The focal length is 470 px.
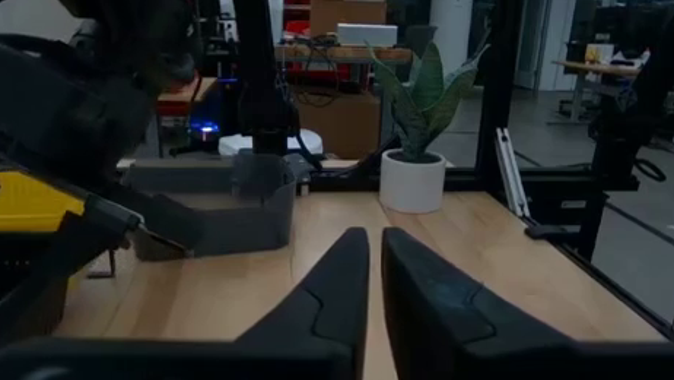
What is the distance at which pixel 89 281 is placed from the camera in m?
0.50

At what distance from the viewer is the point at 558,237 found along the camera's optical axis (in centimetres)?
61.6

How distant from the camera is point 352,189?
0.77 meters

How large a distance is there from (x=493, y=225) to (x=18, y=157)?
0.56m

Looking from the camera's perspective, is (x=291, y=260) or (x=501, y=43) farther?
(x=501, y=43)

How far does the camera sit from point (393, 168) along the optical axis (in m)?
0.69

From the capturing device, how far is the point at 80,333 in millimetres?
418

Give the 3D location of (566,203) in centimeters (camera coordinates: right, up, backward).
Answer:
(38.8, -2.3, -79.5)

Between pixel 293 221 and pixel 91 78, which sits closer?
pixel 91 78

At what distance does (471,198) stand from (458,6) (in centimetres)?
438.1

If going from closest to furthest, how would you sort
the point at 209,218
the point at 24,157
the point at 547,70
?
the point at 24,157, the point at 209,218, the point at 547,70

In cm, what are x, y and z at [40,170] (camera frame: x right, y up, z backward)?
(-15.1, 1.0, -23.9)

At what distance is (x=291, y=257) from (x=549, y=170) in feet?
1.65

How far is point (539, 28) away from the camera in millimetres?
4820

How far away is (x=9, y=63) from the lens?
0.731 feet

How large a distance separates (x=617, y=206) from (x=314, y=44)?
2116mm

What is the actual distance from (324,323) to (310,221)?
59.1 cm

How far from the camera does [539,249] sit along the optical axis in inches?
23.25

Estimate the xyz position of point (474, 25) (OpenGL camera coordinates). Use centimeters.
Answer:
(137.3, 163.8, -463.5)

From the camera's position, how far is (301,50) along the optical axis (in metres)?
2.12

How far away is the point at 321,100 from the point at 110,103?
2.16 metres

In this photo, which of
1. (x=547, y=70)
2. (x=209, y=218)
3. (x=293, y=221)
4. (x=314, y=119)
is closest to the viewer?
(x=209, y=218)
